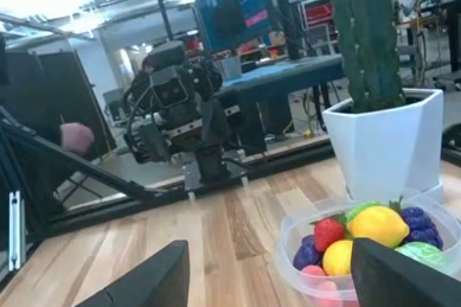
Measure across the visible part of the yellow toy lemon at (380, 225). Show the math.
True size ≈ 4.9 cm
Endpoints: (356, 218), (409, 233)
Apparent size = sqrt((409 - 356)^2 + (233 - 218)^2) = 55 px
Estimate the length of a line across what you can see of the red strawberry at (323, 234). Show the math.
True size ≈ 3.3 cm
Endpoints: (314, 241), (341, 224)
Apparent size = sqrt((341 - 314)^2 + (241 - 224)^2) = 32 px
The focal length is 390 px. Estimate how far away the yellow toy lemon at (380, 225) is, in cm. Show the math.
Distance from the camera = focal length * true size / apparent size = 390 * 4.9 / 55 = 34.7 cm
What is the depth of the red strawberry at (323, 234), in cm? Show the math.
Distance from the camera = focal length * true size / apparent size = 390 * 3.3 / 32 = 40.2 cm
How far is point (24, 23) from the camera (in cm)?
426.3
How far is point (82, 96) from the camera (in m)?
4.809
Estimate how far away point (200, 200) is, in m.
0.735
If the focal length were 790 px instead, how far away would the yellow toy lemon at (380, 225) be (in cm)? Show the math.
Distance from the camera = focal length * true size / apparent size = 790 * 4.9 / 55 = 70.4 cm
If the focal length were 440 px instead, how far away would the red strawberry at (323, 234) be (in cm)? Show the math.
Distance from the camera = focal length * true size / apparent size = 440 * 3.3 / 32 = 45.4 cm
